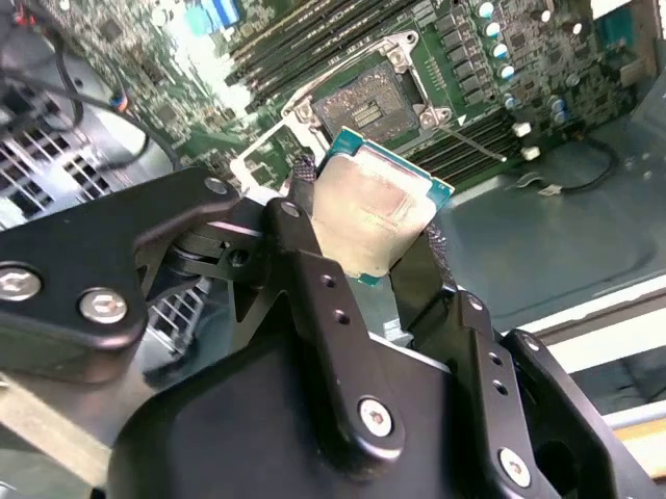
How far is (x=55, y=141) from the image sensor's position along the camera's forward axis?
11.87 inches

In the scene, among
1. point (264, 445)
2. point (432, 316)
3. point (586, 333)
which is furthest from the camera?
point (586, 333)

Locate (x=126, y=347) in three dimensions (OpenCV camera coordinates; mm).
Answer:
(-30, 15, 60)

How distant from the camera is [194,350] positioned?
0.359 metres

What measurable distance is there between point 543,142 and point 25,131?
1.197ft

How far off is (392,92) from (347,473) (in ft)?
0.849

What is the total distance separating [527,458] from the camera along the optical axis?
71mm

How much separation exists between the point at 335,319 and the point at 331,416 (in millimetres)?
20

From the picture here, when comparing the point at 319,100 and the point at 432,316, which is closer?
the point at 432,316

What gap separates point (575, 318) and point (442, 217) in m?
0.138

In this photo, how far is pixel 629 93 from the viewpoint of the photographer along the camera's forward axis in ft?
0.887

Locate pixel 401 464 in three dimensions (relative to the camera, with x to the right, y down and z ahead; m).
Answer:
(0.011, 0.035, 0.066)

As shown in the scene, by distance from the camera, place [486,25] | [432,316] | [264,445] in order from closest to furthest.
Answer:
[264,445]
[432,316]
[486,25]

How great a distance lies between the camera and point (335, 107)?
28.2 cm

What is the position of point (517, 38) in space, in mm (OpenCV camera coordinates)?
(117, -131, 256)

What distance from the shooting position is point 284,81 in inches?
10.78

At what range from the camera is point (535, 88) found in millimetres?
273

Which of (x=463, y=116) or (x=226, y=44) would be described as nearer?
(x=226, y=44)

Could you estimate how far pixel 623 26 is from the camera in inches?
9.52

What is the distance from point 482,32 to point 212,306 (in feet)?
1.008

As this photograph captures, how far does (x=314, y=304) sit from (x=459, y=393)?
0.037 metres

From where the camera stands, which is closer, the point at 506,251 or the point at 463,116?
the point at 506,251

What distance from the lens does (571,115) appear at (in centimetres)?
28.3
